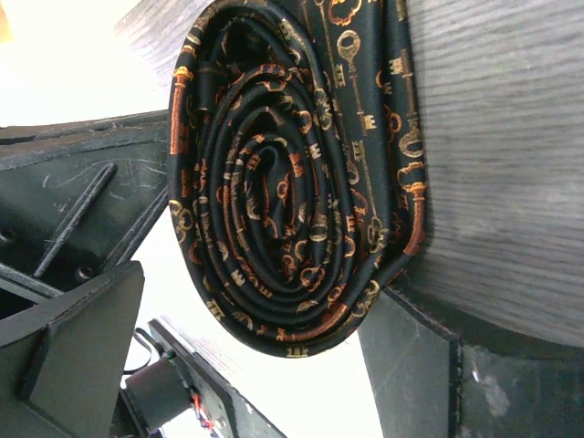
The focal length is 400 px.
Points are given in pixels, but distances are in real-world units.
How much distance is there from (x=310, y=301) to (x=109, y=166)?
0.267 ft

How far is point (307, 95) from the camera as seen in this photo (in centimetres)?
12.0

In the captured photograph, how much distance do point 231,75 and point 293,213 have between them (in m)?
0.05

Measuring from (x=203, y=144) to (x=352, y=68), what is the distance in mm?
51

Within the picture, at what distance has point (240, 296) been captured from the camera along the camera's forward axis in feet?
0.41

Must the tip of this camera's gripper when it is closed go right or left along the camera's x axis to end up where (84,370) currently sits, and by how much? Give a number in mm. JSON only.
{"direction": "left", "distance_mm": 35}

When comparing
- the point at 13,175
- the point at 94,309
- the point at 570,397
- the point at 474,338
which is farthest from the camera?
the point at 13,175

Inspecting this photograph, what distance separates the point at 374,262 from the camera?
0.378 feet

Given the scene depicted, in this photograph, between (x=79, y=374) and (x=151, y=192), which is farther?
(x=151, y=192)

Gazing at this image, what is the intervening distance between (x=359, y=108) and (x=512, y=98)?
35 millimetres

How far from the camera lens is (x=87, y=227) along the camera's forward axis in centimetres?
13.8

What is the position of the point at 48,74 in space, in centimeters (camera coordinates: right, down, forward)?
(-30.2, -18.0, 46.2)

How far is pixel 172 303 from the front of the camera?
39.3 centimetres

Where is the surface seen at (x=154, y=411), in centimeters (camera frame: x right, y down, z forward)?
(-13.8, 19.4, 38.0)

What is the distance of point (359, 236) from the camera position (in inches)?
4.73

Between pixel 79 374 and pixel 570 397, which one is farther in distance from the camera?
pixel 79 374

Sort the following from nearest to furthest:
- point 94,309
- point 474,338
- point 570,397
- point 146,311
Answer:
point 570,397, point 474,338, point 94,309, point 146,311

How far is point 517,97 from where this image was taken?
3.61 inches

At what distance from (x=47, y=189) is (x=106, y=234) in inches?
1.00

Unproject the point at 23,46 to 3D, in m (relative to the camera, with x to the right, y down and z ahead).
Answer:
(-0.365, -0.236, 0.502)

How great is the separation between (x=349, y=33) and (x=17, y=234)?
0.418ft

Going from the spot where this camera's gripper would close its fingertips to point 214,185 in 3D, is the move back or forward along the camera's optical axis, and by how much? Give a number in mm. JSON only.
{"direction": "back", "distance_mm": 22}

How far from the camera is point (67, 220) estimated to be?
0.13 meters

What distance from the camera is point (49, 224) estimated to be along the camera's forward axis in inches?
5.23

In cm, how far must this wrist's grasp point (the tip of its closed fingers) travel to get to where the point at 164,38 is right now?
14.0

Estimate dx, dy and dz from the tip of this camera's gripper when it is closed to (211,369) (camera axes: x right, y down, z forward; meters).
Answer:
(-0.059, 0.124, 0.221)

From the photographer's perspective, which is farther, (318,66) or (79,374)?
(318,66)
